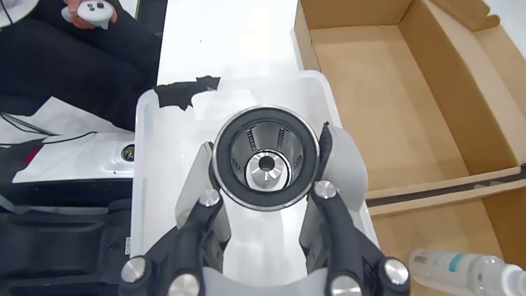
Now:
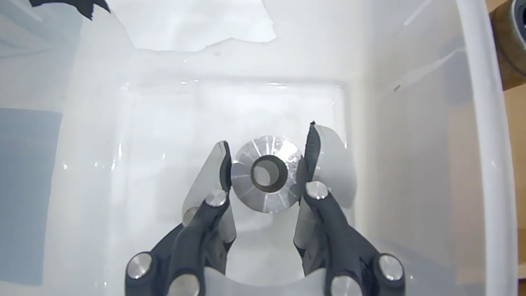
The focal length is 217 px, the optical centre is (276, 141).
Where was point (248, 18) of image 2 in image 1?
[247, 102]
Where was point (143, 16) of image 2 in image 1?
[205, 108]
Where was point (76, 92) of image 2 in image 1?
[162, 147]
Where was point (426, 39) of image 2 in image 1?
[318, 99]
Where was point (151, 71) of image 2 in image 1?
[198, 133]
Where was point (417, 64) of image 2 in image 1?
[318, 109]
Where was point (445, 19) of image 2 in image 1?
[320, 92]
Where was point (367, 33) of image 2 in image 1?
[298, 100]
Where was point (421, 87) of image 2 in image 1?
[321, 117]
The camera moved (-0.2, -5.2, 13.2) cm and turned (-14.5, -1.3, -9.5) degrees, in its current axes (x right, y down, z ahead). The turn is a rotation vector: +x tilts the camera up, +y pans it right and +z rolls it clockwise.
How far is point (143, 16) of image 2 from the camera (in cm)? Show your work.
In image 1: (205, 108)
Lens distortion: small
Corrected for the turn = (205, 108) rotated by (14.5, 1.3, 9.5) degrees = (216, 37)
Parallax in x = 216 - 143 = 73 px
Pixels from centre = 216 - 276 = -60 px
Depth = (focal length * move right - pixels from centre * move ahead) / parallax = (217 * (-0.2) - (-60) * 13.2) / 73 = (-43.4 - (-792)) / 73 = 748.6 / 73 = 10.3 cm
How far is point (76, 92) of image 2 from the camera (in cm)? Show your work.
In image 1: (162, 147)
Lens distortion: too large to triangulate
Estimated depth ≈ 13.6 cm
